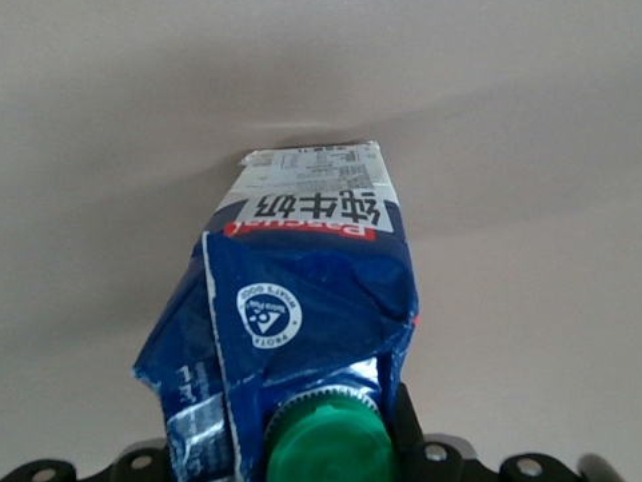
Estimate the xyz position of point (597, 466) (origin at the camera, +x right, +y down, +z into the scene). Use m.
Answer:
(0.055, 0.045, 0.102)

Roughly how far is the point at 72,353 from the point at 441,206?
0.873 feet

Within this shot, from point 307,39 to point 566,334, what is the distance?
0.281 m

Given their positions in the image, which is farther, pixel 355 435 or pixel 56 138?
pixel 56 138

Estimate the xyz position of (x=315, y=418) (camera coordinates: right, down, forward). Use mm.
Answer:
(-1, 41, 120)

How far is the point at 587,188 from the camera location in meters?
0.331

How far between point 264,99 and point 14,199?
0.161 metres

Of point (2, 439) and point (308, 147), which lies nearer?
point (308, 147)

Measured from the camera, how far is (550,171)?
12.77 inches

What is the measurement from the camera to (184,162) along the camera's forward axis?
0.308 m

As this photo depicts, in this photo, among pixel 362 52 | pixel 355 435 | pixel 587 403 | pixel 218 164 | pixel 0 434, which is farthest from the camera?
pixel 587 403

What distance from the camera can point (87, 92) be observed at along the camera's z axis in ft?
0.944

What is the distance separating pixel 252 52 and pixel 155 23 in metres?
0.053

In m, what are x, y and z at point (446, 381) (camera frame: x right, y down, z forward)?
(0.095, 0.106, 0.391)

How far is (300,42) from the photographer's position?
28.3cm

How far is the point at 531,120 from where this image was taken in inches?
12.19

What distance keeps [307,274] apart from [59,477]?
7.2 cm

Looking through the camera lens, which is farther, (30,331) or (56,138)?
(30,331)

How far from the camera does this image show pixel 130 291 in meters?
0.341

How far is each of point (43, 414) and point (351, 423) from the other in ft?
1.112

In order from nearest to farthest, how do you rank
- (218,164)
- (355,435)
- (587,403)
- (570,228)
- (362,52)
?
(355,435), (362,52), (218,164), (570,228), (587,403)

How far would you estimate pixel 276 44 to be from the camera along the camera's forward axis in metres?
0.283

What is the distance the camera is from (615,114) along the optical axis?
1.021 feet
